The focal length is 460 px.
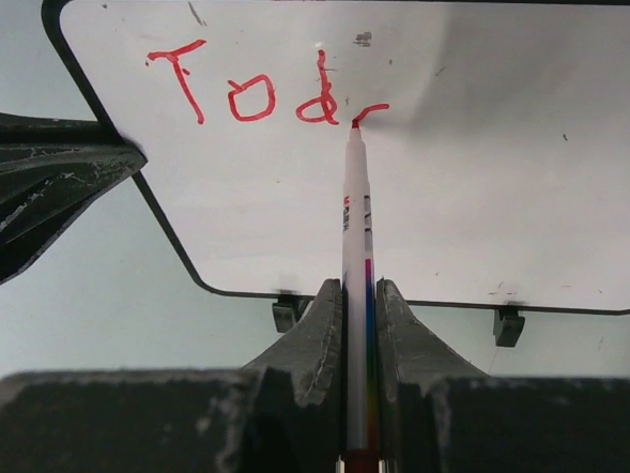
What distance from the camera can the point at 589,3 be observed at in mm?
135

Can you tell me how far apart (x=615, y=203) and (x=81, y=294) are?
1.196 ft

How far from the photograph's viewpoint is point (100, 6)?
0.168m

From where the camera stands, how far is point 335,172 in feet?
0.716

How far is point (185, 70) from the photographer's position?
0.603 ft

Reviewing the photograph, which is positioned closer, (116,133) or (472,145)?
(472,145)

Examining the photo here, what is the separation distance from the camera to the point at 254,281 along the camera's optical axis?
0.314 meters

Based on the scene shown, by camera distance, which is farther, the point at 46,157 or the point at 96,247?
the point at 96,247

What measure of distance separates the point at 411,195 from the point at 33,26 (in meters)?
0.324

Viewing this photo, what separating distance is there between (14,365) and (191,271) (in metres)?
0.187

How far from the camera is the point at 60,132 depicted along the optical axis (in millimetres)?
207

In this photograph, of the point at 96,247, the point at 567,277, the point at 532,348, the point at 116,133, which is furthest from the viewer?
the point at 96,247

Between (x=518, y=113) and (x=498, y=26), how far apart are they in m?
0.039

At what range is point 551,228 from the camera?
22.6 cm

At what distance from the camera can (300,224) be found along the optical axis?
255 mm

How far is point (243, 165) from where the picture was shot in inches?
8.78

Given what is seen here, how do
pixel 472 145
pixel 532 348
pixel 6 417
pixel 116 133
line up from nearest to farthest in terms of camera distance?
pixel 6 417 < pixel 472 145 < pixel 116 133 < pixel 532 348

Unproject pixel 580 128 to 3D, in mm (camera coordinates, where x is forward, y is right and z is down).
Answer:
(174, 107, -43)

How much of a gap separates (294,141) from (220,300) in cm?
18.1

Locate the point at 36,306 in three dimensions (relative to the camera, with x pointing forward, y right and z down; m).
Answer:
(0.376, -0.213, 0.054)

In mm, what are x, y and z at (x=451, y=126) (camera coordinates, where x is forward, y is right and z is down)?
(184, 57, -45)

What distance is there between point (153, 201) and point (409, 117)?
0.480 feet

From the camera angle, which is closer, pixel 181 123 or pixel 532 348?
pixel 181 123
